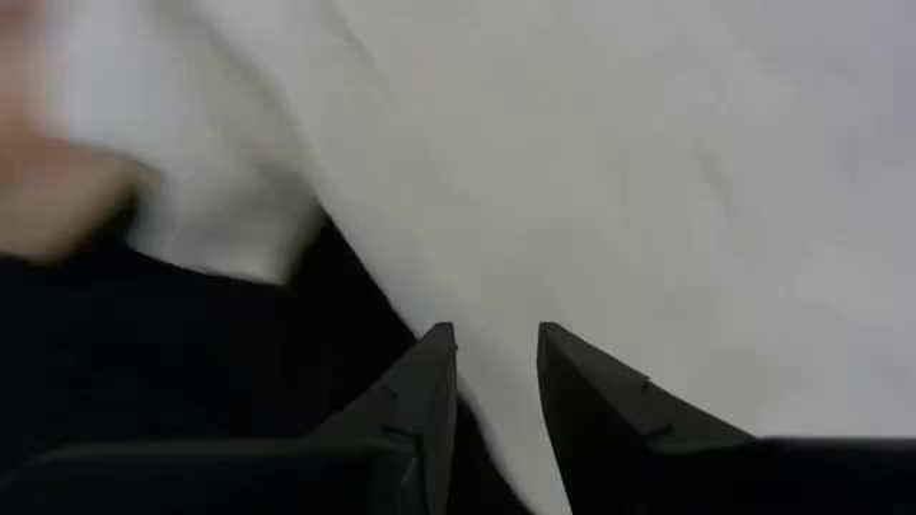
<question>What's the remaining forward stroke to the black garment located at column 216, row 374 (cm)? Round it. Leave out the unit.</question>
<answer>7</answer>
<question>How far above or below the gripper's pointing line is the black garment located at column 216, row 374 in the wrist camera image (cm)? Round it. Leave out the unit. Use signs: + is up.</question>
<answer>-5</answer>
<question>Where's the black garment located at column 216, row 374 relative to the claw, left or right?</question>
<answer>left</answer>
